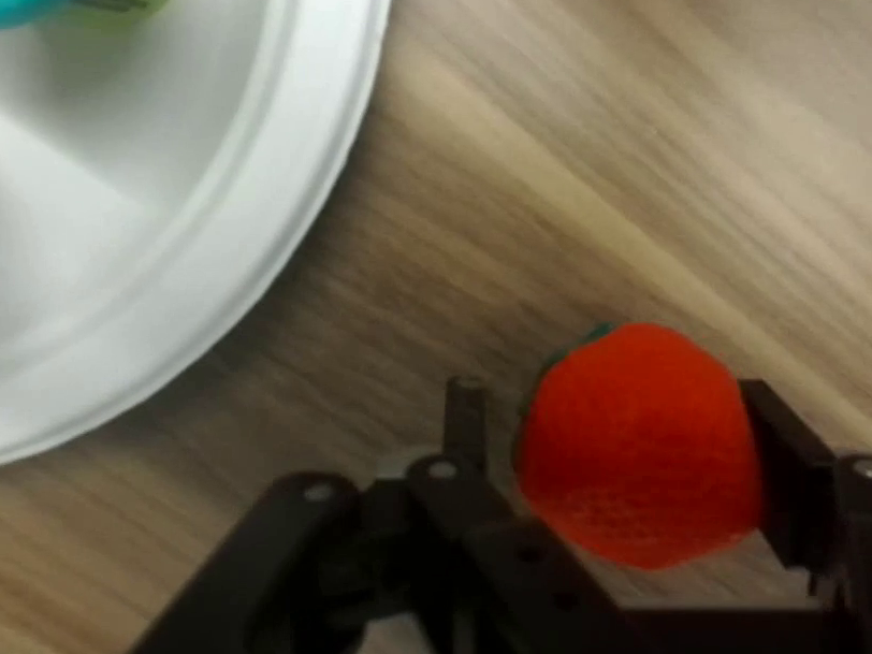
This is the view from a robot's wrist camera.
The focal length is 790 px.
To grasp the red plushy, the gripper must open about 0.045 metres.
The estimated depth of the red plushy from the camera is 0.139 metres.
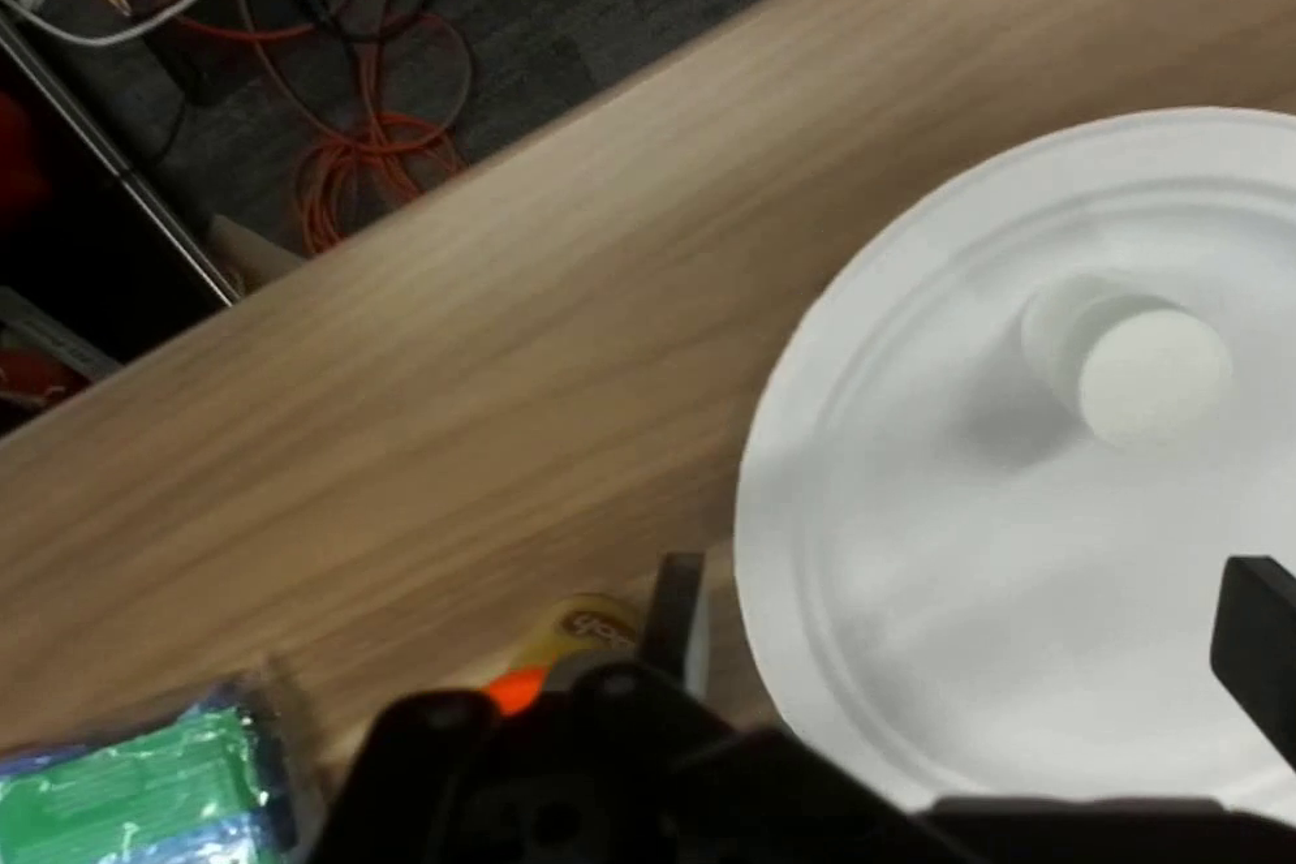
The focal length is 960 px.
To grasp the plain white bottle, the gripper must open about 0.030 metres.
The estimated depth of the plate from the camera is 0.282 metres.
